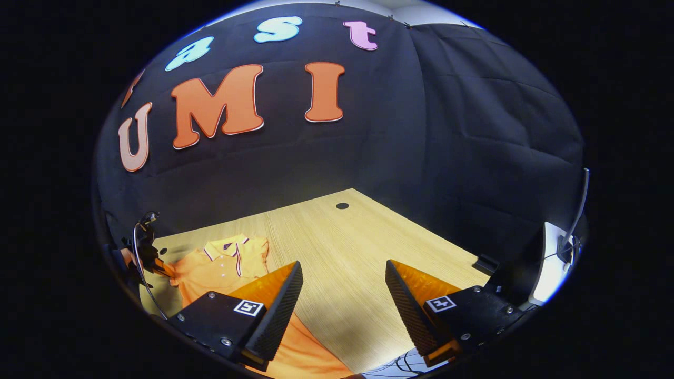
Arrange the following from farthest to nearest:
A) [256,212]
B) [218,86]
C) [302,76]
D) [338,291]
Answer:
1. [256,212]
2. [302,76]
3. [218,86]
4. [338,291]

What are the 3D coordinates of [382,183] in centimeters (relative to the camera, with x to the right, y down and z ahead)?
(22.0, -5.3, 81.9)

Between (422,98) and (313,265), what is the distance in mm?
798

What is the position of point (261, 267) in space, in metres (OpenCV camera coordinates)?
(-0.185, 0.205, 0.346)

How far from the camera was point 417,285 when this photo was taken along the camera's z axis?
0.089 metres

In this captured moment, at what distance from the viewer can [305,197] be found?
2.394ft

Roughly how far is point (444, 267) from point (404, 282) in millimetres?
314

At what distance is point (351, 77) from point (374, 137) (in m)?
0.334

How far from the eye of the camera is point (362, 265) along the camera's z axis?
0.365m

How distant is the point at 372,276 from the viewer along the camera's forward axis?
1.074 ft

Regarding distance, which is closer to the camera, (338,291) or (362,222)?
(338,291)

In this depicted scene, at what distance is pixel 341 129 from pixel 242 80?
44.8 cm

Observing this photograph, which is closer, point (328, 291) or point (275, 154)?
point (328, 291)

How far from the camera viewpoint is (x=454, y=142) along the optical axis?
0.516m

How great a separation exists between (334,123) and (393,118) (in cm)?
27.3

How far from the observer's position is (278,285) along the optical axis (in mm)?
99

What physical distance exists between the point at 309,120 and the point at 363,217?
443 mm

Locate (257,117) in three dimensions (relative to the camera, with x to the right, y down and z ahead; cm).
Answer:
(-27.0, -29.1, 47.0)

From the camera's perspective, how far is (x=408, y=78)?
0.538m

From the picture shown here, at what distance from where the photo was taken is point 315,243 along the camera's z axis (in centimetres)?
45.9

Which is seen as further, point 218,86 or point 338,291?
point 218,86

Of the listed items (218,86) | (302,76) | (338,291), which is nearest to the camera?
(338,291)

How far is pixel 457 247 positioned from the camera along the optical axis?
13.78 inches
